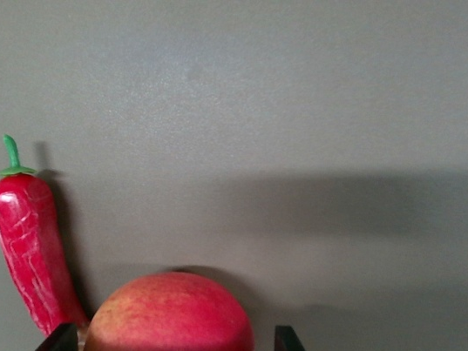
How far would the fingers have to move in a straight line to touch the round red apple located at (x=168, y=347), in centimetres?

Estimated at 3.9cm.

